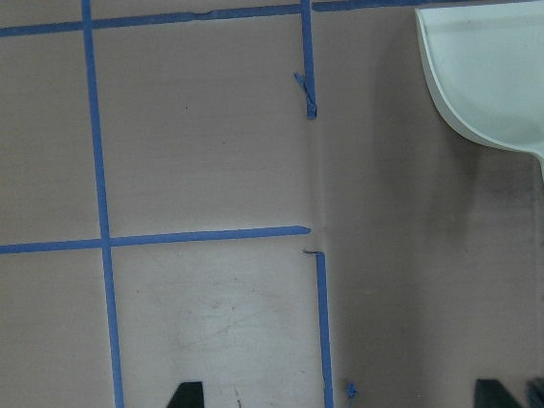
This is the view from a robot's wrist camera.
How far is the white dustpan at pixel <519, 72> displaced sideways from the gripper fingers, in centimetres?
21.4 cm right
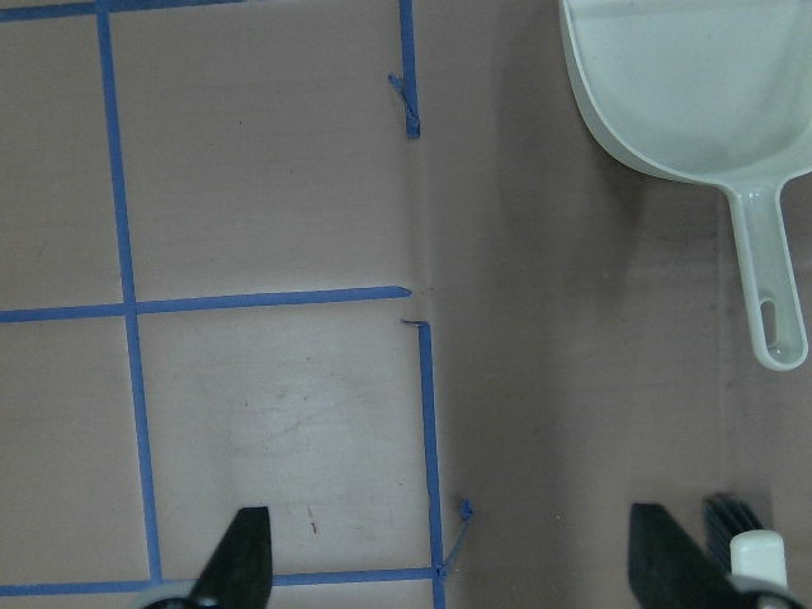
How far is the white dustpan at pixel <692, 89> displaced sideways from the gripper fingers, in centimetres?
20.7 cm right
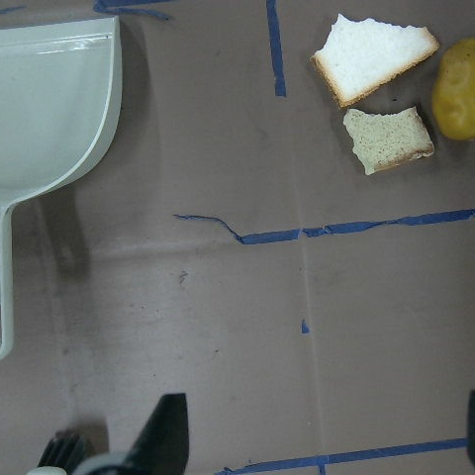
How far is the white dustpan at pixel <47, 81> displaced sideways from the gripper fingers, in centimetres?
24.6 cm left
